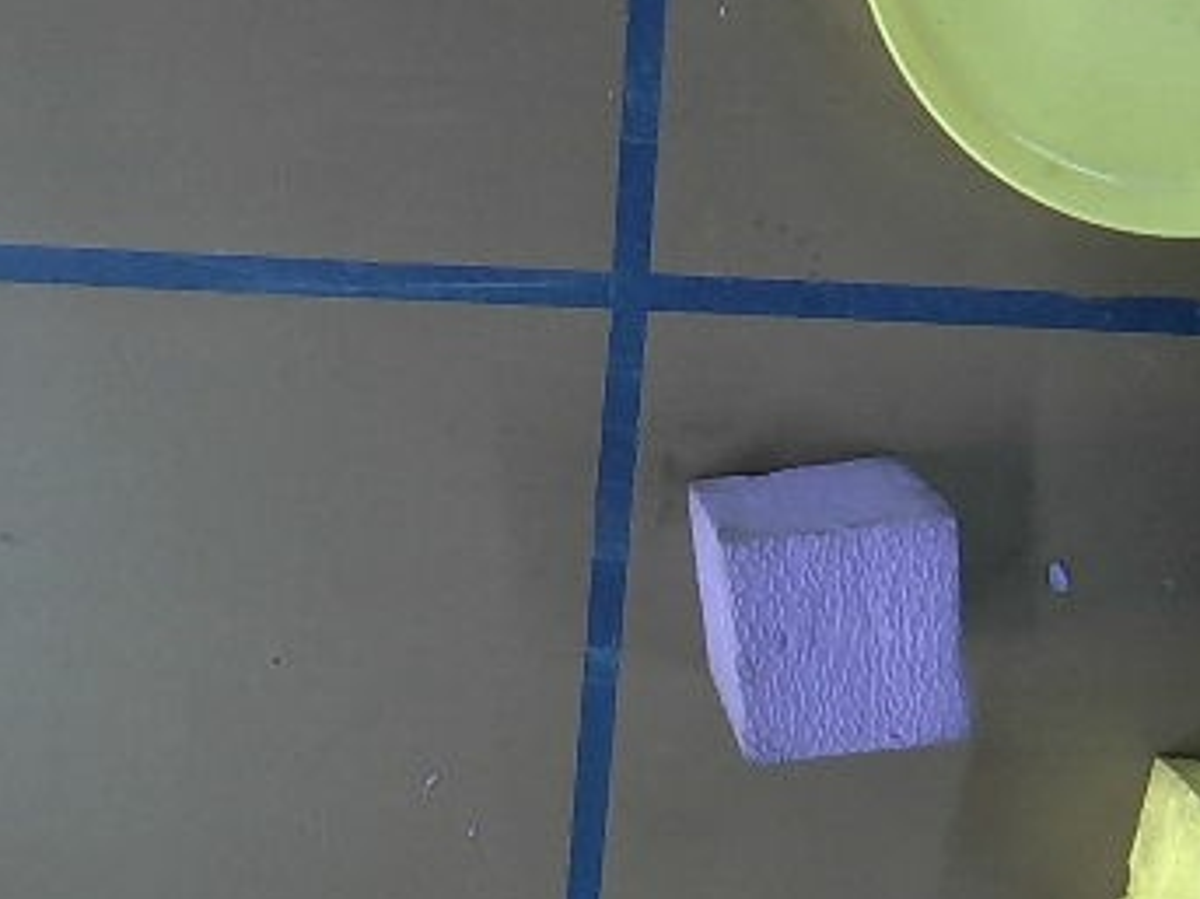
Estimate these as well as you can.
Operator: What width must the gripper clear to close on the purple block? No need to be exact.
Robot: 6 centimeters
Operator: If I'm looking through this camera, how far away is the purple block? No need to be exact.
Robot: 39 centimeters
